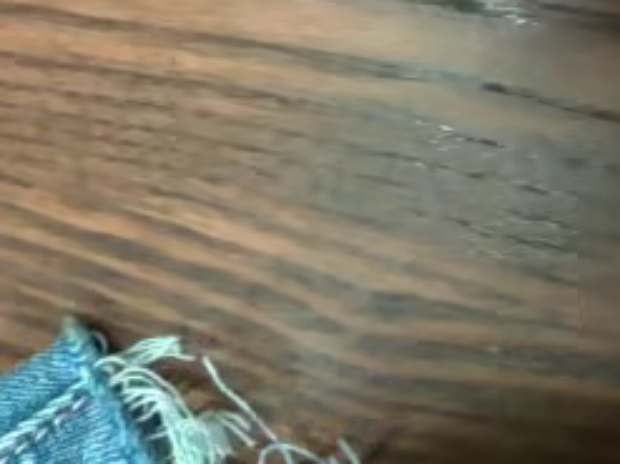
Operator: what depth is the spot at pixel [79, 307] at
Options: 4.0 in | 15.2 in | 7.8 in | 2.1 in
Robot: 4.0 in
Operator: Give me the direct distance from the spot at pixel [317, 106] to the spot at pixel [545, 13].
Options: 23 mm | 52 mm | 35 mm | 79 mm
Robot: 23 mm
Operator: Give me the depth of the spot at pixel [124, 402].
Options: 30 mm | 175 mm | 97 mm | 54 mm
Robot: 97 mm
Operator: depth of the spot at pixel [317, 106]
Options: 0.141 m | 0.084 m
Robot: 0.084 m
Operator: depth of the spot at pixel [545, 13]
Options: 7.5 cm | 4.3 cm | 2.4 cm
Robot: 7.5 cm
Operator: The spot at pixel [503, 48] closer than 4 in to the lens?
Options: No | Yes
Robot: Yes
